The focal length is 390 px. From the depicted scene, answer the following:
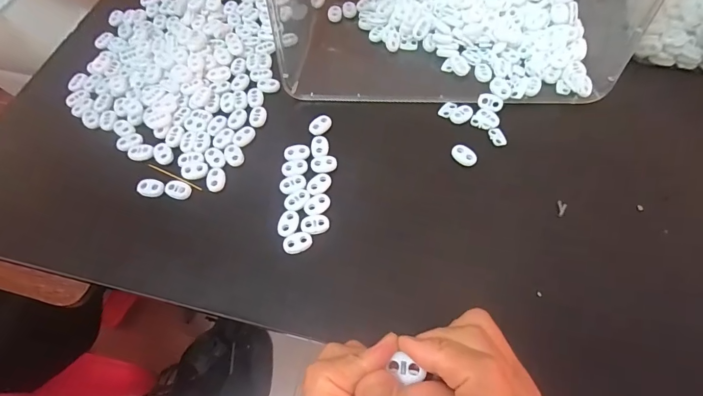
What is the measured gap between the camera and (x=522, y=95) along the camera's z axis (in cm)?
35.9

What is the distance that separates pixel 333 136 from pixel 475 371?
237 millimetres

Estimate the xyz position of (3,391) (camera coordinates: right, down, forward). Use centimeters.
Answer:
(-55.1, 30.6, 61.4)

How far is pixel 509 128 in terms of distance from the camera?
352 mm

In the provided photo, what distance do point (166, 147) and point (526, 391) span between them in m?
0.330

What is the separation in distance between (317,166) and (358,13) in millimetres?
203

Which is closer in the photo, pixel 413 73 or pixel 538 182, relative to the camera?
pixel 538 182

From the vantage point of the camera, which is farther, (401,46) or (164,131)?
(401,46)

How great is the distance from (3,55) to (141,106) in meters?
0.446

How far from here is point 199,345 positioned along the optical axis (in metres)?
0.936

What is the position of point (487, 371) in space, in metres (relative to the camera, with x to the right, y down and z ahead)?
(0.059, 0.076, 0.169)

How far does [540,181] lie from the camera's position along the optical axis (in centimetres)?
32.4

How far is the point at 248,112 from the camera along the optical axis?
0.368m

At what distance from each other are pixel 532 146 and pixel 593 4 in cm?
16.7

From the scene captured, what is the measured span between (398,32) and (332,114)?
0.121 meters

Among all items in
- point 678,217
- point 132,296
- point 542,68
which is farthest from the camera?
point 132,296

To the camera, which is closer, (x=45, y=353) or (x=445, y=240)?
(x=445, y=240)

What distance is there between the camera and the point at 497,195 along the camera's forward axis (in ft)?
1.077

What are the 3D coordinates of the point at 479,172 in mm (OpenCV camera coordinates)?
(110, -22, 335)

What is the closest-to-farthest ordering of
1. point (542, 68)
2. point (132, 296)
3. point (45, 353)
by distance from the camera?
point (542, 68) → point (45, 353) → point (132, 296)

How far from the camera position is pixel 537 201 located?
0.320 metres

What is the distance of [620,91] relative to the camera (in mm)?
375

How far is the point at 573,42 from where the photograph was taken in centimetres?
37.4
